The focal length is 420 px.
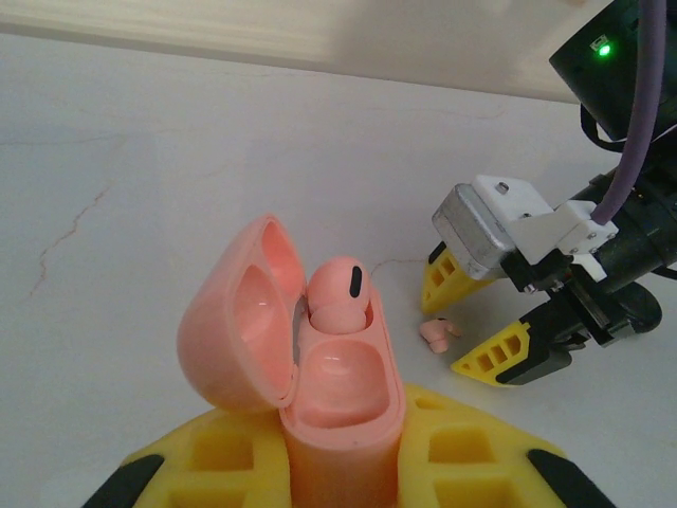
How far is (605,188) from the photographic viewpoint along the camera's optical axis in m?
0.216

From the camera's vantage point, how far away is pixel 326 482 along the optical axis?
65 millimetres

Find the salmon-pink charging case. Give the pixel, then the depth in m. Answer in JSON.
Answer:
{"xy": [341, 423], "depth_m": 0.069}

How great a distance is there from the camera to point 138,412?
212mm

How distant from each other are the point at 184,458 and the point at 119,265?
0.235 metres

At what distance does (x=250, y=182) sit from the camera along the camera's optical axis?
0.344 meters

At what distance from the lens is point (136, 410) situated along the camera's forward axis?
21.3cm

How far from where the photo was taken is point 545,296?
333mm

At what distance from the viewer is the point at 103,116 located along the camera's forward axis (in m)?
0.358

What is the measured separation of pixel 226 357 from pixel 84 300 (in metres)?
0.230

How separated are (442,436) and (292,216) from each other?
0.894ft

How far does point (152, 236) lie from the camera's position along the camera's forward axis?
0.286m

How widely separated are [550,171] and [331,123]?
25.3cm

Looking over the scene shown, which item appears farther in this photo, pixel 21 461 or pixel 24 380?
pixel 24 380

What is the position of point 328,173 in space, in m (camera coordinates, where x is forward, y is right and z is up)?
(0.375, -0.010, 0.072)

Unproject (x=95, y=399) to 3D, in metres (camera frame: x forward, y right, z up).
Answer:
(0.212, -0.125, -0.075)

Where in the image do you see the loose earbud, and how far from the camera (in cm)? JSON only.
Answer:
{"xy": [436, 333], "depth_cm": 27.2}

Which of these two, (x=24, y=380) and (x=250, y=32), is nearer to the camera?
(x=24, y=380)

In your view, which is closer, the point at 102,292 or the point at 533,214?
the point at 533,214
